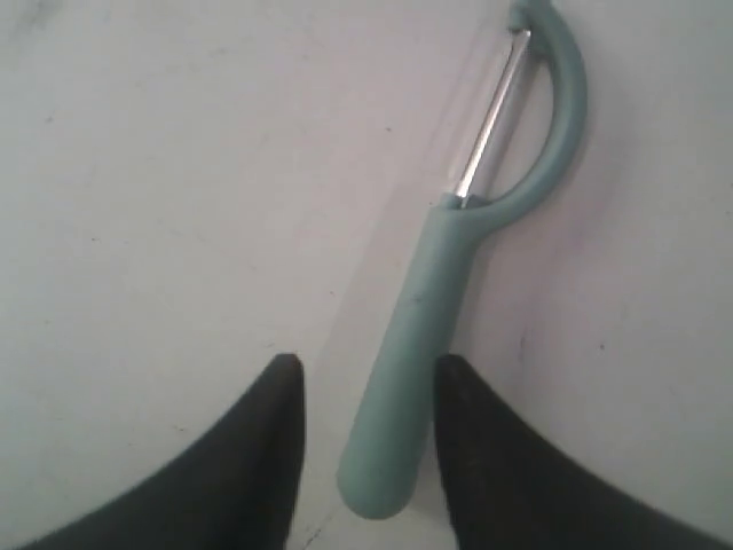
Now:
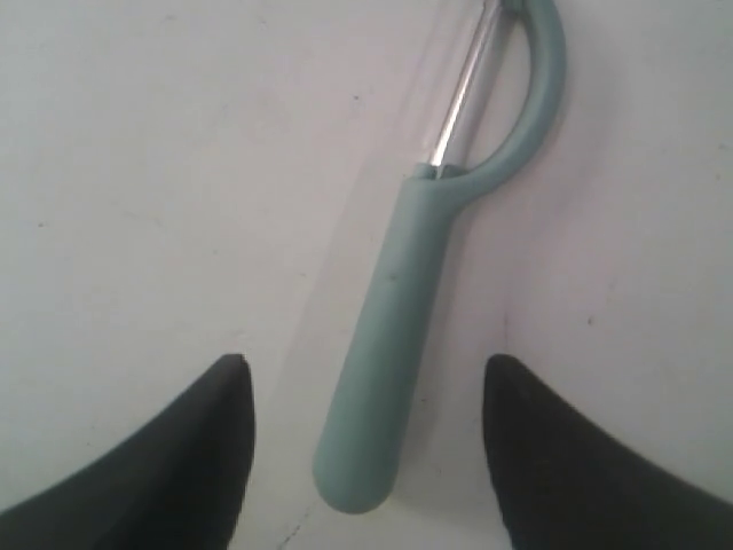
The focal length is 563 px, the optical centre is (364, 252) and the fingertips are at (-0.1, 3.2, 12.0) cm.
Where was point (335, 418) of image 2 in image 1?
[359, 428]
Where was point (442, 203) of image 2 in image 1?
[466, 232]
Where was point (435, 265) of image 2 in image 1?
[458, 290]
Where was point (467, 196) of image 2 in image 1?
[490, 226]
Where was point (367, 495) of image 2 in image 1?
[386, 502]
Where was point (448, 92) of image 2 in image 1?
[475, 127]
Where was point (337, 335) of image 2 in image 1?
[363, 351]
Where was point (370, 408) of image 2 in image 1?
[393, 420]
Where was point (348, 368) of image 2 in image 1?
[373, 382]
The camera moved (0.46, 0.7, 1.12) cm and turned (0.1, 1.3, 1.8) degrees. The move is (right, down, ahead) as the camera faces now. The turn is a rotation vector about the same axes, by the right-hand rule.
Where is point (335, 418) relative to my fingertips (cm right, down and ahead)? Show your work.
Same point in image 1: (359, 428)
Lens distortion: small
Without the rotation = (359, 428) rotated by (-0.1, -1.3, -1.8) degrees = (352, 429)
Shift in x = 352 - 335 = 17 px
Pixels from centre = 352 - 364 = -12 px
Depth = (focal length * move right - pixels from centre * move ahead) / shift = (563 * 0.46 - (-12) * 1.12) / 17 = (258.98 - (-13.44)) / 17 = 272.42 / 17 = 16.0 cm
Right of the camera = (x - centre x) * depth / focal length = (335 - 364) * 16.0 / 563 = -0.8 cm
Down from the camera = (y - centre y) * depth / focal length = (418 - 252) * 16.0 / 563 = 4.7 cm
From the fingertips = (right, down, depth) - fingertips = (-0.8, 4.7, 16.0) - (-0.1, 3.2, 12.0) = (-0.7, 1.5, 4.0) cm
Would closing now pinch that exact spot? no
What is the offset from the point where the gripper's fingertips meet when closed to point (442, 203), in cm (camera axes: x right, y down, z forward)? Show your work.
Same point in image 1: (466, 232)
Lens distortion: small
Without the rotation = (466, 232) rotated by (-0.1, -1.3, -1.8) degrees = (452, 230)
Shift in y = 230 - 203 = 27 px
Pixels from centre = 230 - 252 = -22 px
Depth = (focal length * move down - pixels from centre * move ahead) / shift = (563 * 0.7 - (-22) * 1.12) / 27 = (394.1 - (-24.64)) / 27 = 418.74 / 27 = 15.5 cm
Right of the camera = (x - centre x) * depth / focal length = (442 - 364) * 15.5 / 563 = 2.1 cm
Down from the camera = (y - centre y) * depth / focal length = (203 - 252) * 15.5 / 563 = -1.3 cm
From the fingertips = (right, down, depth) - fingertips = (2.1, -1.3, 15.5) - (-0.1, 3.2, 12.0) = (2.2, -4.5, 3.5) cm
Would closing now pinch that exact spot? no
